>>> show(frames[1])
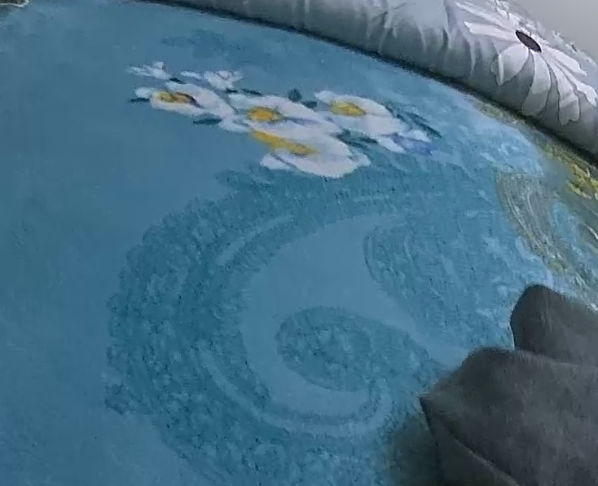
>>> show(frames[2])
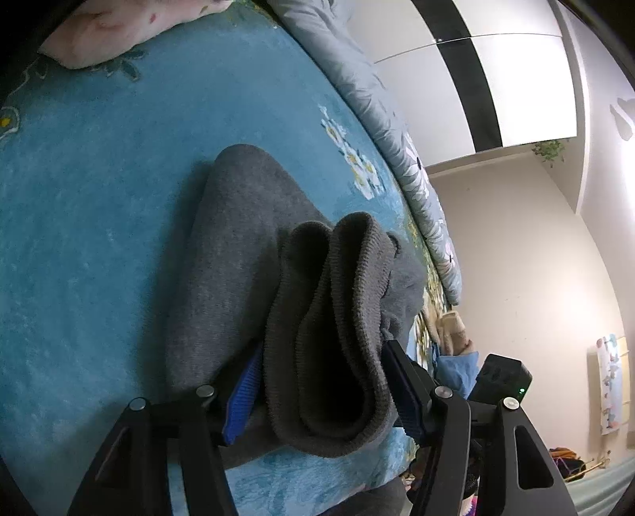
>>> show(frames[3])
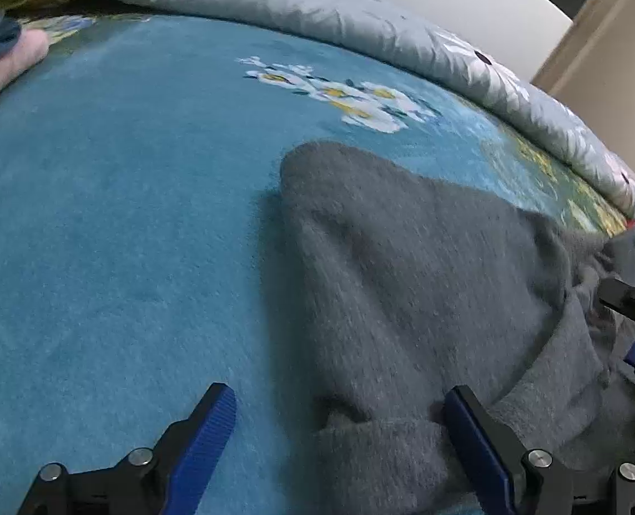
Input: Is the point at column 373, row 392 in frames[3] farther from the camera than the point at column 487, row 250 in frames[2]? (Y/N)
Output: N
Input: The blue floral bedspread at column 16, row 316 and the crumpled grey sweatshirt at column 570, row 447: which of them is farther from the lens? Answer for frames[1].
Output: The blue floral bedspread
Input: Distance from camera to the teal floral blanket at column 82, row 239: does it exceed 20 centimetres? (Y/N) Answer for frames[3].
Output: N
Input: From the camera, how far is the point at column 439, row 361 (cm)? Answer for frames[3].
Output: Approx. 11.7 centimetres
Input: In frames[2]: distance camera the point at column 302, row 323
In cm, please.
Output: Approx. 12.0 centimetres
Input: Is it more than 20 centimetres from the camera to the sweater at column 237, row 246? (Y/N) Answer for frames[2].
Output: N
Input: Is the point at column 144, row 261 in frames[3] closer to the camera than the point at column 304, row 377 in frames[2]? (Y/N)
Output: N
